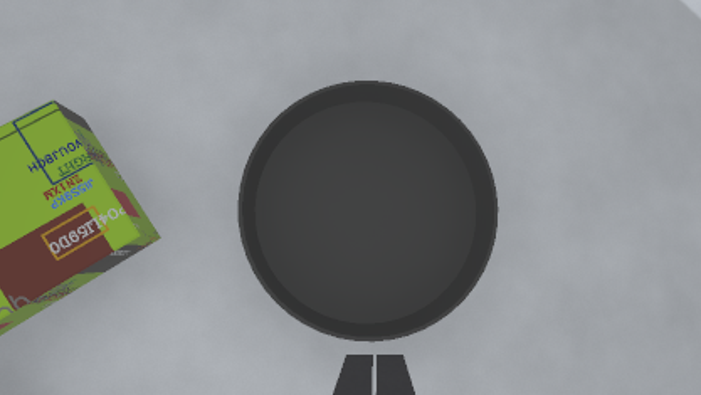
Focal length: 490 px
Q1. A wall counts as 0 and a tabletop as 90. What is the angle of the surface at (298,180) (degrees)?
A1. 90

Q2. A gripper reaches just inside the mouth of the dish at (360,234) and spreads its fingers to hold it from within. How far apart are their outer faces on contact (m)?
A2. 0.119

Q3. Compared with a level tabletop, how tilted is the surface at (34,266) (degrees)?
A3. 0

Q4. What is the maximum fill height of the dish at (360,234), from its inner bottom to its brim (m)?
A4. 0.015

